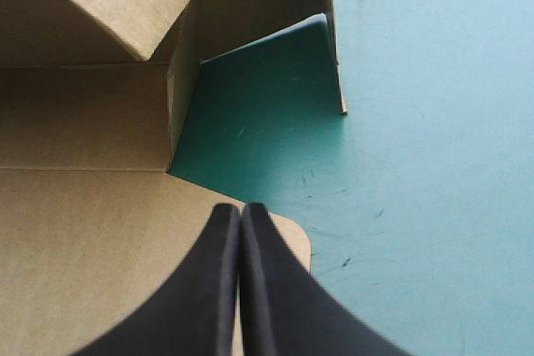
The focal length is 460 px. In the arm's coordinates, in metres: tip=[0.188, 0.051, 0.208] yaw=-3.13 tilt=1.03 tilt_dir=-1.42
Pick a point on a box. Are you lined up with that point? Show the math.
Box: pixel (49, 249)
Spot straight below the gripper: (295, 343)
Offset right in the picture ≈ -0.147 m
Offset up in the picture ≈ 0.057 m
Picture right, in the arm's axes = (cos(yaw), sin(yaw)) = (cos(-3.13), sin(-3.13)) = (-1.000, -0.012)
Picture up, in the arm's axes = (-sin(yaw), cos(yaw)) = (0.012, -1.000)
Move = offset right × picture right + offset up × picture up = -0.147 × (-1.000, -0.012) + 0.057 × (0.012, -1.000) = (0.148, -0.055) m
Target = tip + move = (0.188, 0.051) + (0.148, -0.055) = (0.336, -0.004) m
Length of the move = √(0.148² + (-0.055)²) = 0.158 m
Lined up (within 0.02 m)? 0.158 ≥ 0.02, so no
